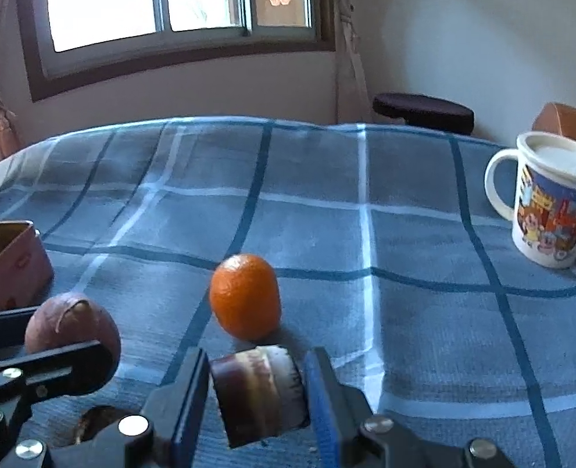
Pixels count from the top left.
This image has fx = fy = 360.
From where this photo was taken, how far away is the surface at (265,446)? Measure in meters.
0.139 meters

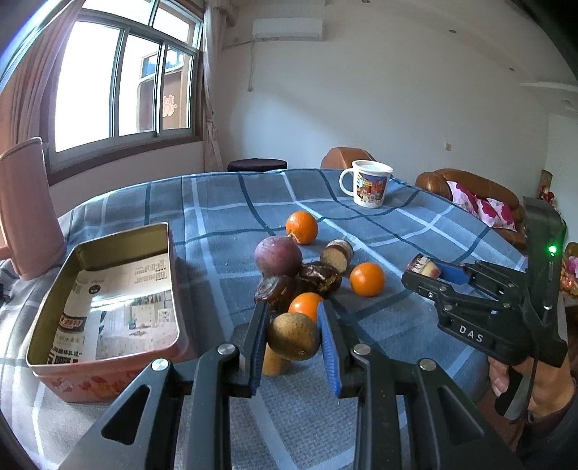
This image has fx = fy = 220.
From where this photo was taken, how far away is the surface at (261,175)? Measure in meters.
0.489 meters

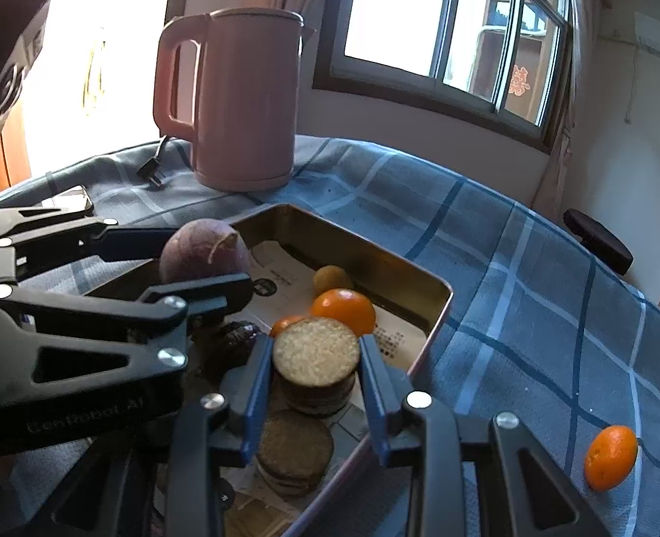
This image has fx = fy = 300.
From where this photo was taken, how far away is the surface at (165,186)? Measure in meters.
0.328 meters

